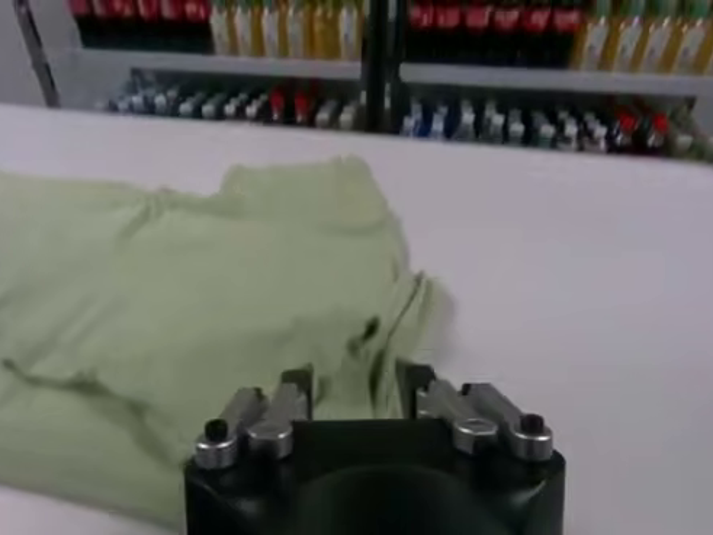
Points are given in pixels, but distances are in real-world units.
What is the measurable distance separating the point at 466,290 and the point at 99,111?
60.34 inches

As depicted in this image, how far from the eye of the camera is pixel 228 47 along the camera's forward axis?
1.362m

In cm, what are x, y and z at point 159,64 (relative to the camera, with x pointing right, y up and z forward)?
(-58.1, 59.5, 140.3)

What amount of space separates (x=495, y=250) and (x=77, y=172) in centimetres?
49.9

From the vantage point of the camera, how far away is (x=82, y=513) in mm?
251

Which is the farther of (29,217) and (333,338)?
(29,217)

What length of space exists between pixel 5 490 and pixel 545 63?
138.6 cm

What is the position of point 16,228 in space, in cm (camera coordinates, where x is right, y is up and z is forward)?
(-34.0, 3.8, 47.0)

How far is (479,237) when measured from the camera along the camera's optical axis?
475mm

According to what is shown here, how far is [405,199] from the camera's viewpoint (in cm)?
53.5

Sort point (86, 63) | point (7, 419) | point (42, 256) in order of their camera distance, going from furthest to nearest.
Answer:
point (86, 63)
point (42, 256)
point (7, 419)

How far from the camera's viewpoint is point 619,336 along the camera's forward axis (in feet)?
1.209

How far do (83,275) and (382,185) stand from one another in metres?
0.322

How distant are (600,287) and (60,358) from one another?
0.430 meters

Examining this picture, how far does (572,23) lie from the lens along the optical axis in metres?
1.201

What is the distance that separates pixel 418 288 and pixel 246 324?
0.458ft

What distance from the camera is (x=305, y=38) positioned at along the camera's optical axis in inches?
51.96

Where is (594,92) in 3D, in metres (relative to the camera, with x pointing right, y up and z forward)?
(0.713, 0.523, 1.453)

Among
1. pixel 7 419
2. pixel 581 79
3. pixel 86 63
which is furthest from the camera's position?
pixel 86 63

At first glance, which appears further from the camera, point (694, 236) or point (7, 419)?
point (694, 236)

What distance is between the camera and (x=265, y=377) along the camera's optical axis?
1.071 ft

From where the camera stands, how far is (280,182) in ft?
1.807

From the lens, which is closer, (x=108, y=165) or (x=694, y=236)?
(x=694, y=236)
